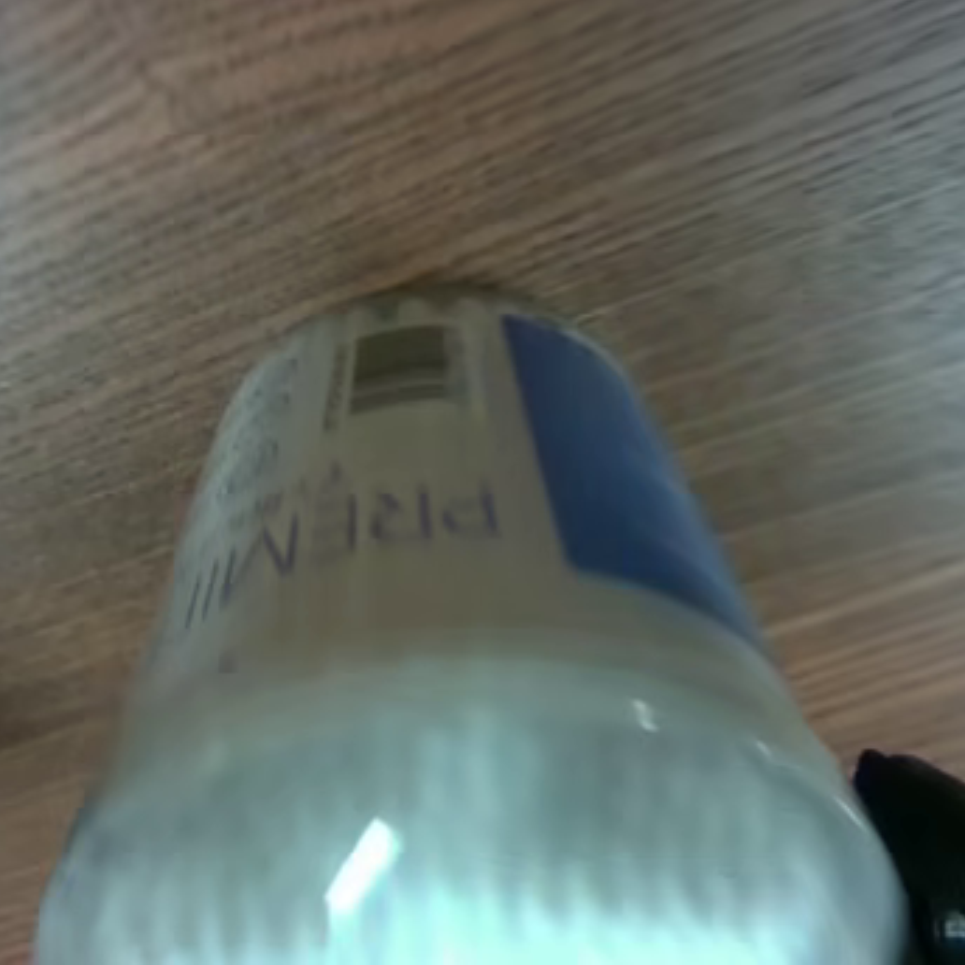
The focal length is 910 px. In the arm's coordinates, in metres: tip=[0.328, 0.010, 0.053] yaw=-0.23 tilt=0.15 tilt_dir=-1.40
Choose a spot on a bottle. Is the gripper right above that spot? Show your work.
Bottle: pixel (472, 758)
Going straight down, the gripper lands at: (413, 451)
Error right in the image: about 0.001 m
Error up in the image: about 0.026 m (measured parallel to the ground, though from here the point appears below the landing spot)
Image right, in the arm's axes = (cos(yaw), sin(yaw)) = (cos(-0.23), sin(-0.23)) = (0.974, -0.228)
Image up, in the arm's axes = (-sin(yaw), cos(yaw)) = (0.228, 0.974)
Move = error right * image right + error up * image up = 0.001 * (0.974, -0.228) + 0.026 * (0.228, 0.974) = (0.007, 0.025) m
New position = tip + move = (0.328, 0.010) + (0.007, 0.025) = (0.335, 0.035) m
Length of the move = sqrt(0.007^2 + 0.025^2) = 0.026 m
Lined up (within 0.02 m)? 0.026 >= 0.02, so no
